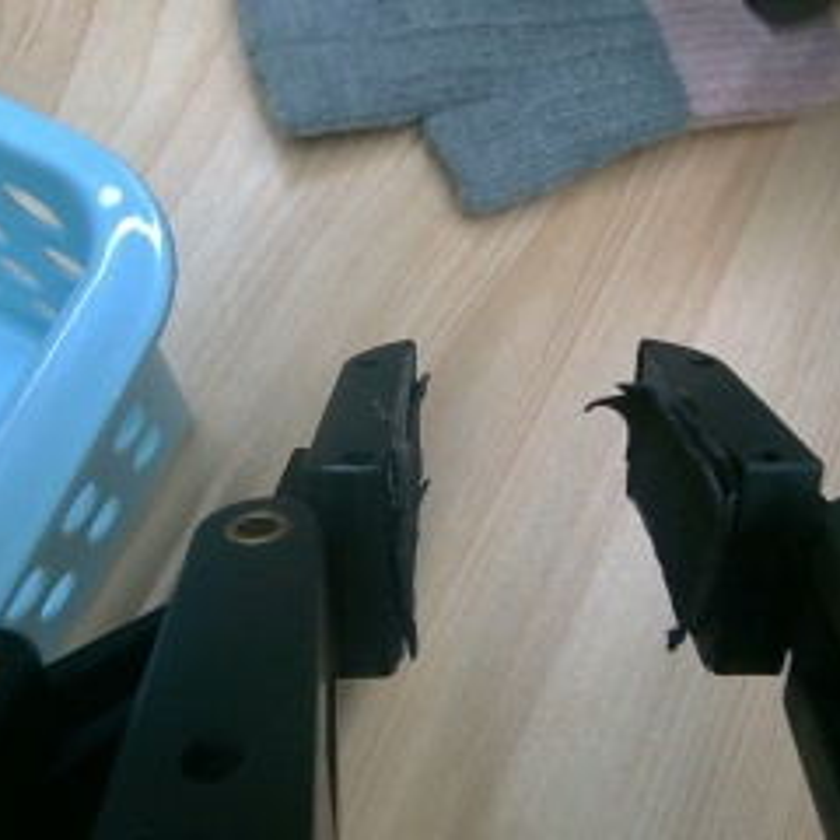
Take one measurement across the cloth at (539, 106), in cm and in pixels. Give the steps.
Actual size ≈ 15.3 cm
Endpoints: (267, 106), (817, 106)
Size in the image = 817 − 267 = 550 px
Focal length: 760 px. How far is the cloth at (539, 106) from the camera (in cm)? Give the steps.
Depth = focal length × actual size / size in the image = 760 × 15.3 / 550 = 21.1 cm
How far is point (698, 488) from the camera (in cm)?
8.6
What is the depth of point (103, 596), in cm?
15.3
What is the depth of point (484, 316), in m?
0.183
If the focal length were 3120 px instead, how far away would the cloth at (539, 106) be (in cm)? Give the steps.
Depth = focal length × actual size / size in the image = 3120 × 15.3 / 550 = 86.8 cm
